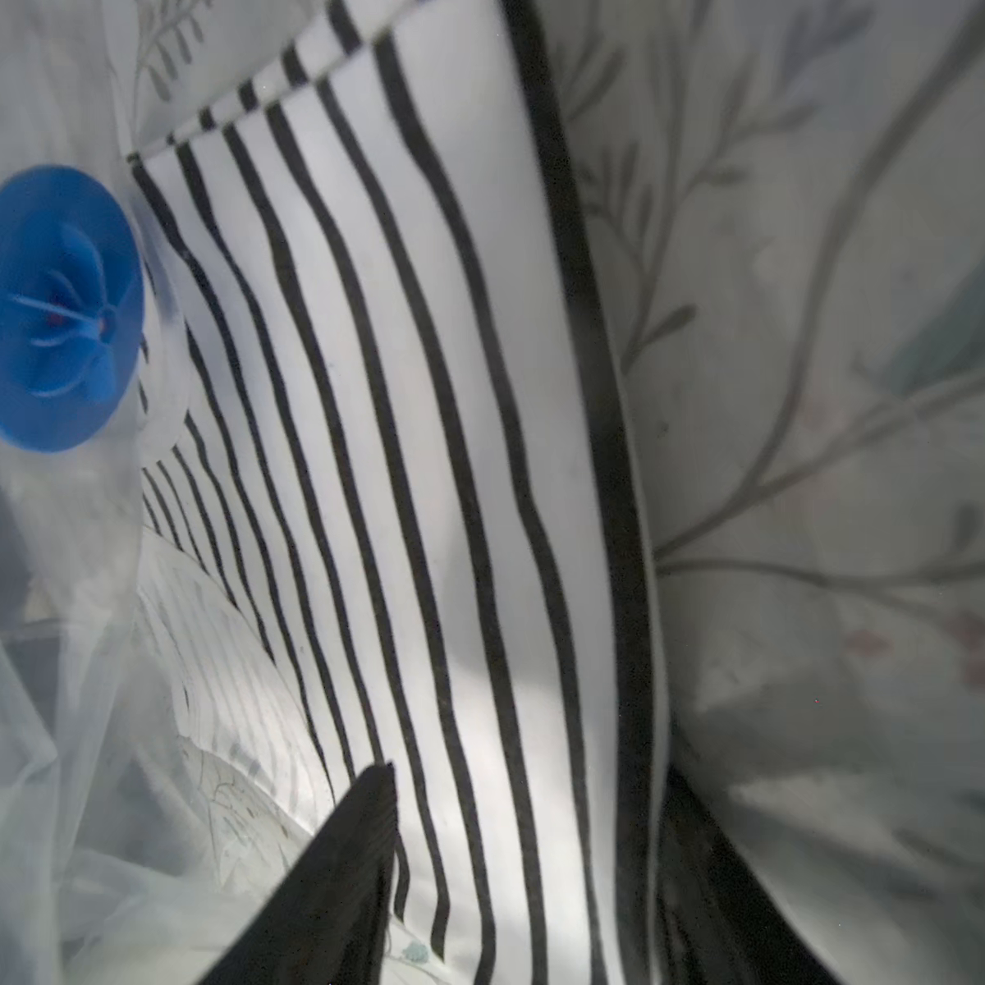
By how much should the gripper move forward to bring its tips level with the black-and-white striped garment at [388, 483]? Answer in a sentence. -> The black-and-white striped garment at [388, 483] lies ahead of the gripper tips, along the gripper axis, by 3.2 centimeters.
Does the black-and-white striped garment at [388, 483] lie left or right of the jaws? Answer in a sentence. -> Relative to the end effector, the black-and-white striped garment at [388, 483] falls on the left.
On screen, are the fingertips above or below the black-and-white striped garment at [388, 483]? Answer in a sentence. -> In the picture, the fingertips are below the black-and-white striped garment at [388, 483].
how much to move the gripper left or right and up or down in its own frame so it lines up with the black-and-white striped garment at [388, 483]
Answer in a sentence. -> The sideways and vertical offset from the gripper's axis to the black-and-white striped garment at [388, 483] is 2.7 centimeters left and 4.1 centimeters up.
